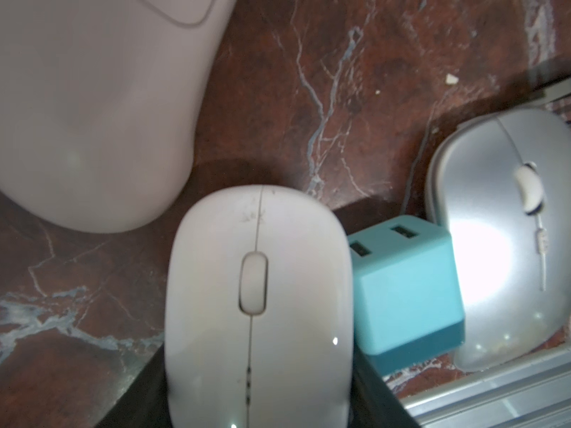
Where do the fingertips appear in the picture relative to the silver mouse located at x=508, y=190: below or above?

below

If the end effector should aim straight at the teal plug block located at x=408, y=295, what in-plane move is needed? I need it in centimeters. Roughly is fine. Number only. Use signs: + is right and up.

(5, 3)

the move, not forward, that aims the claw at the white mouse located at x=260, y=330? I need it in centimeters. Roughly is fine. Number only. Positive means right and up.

(0, 3)

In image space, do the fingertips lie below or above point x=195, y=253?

below

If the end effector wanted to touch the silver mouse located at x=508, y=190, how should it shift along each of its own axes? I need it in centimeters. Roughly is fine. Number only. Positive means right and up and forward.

(9, 6, 2)

